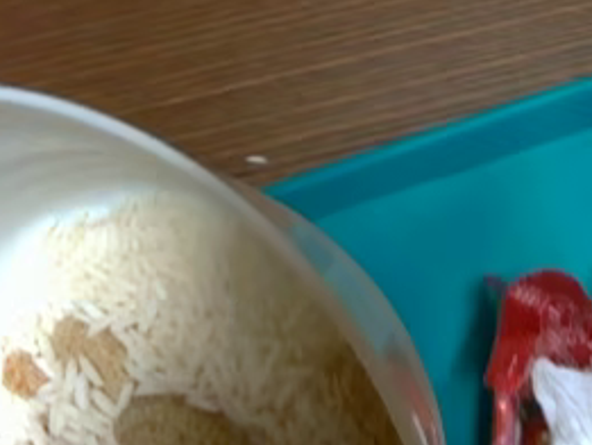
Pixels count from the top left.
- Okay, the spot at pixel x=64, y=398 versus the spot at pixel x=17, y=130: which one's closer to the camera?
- the spot at pixel x=17, y=130
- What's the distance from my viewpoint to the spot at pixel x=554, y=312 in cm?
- 20.6cm
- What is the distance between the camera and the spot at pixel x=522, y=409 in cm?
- 21.3cm
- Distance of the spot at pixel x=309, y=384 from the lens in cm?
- 12.0cm
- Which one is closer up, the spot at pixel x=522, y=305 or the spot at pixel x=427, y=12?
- the spot at pixel x=522, y=305
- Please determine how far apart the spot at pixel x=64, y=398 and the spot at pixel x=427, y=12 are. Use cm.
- 19.2cm
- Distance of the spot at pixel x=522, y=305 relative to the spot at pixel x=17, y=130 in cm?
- 14.6cm
